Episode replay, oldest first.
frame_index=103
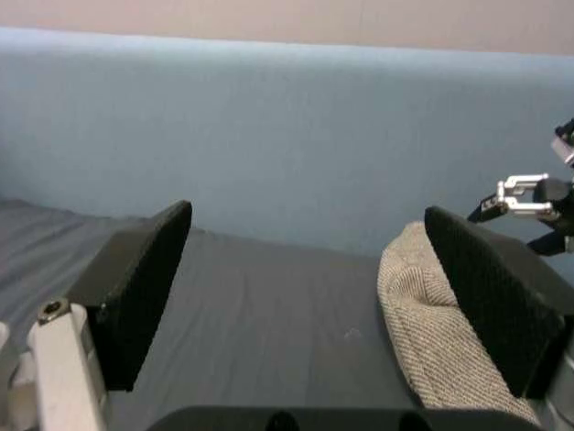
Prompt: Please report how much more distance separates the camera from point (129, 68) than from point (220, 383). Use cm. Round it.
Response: 30 cm

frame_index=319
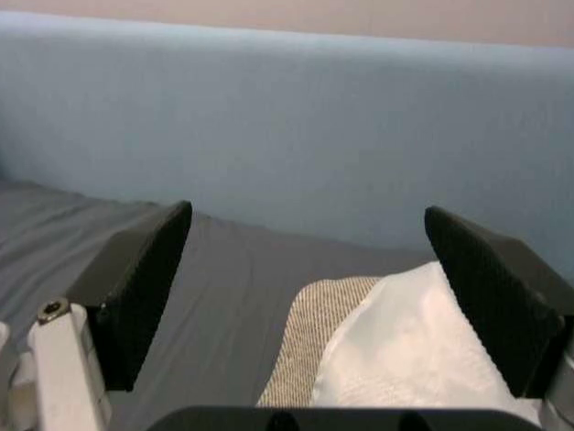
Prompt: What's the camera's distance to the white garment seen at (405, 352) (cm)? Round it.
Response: 33 cm

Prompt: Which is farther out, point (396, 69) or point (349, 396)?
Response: point (396, 69)

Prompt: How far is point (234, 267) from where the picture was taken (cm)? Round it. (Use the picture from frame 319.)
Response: 59 cm

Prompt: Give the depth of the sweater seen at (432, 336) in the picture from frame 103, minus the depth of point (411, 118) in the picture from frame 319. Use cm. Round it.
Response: -26 cm

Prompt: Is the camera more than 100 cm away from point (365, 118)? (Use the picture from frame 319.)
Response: no

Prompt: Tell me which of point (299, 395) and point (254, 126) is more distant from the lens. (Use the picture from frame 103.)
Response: point (254, 126)

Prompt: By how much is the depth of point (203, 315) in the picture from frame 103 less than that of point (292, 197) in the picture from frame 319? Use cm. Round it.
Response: 23 cm

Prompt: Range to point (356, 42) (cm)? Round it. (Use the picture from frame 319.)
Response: 69 cm

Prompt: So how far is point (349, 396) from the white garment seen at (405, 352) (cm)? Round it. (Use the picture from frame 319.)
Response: 7 cm

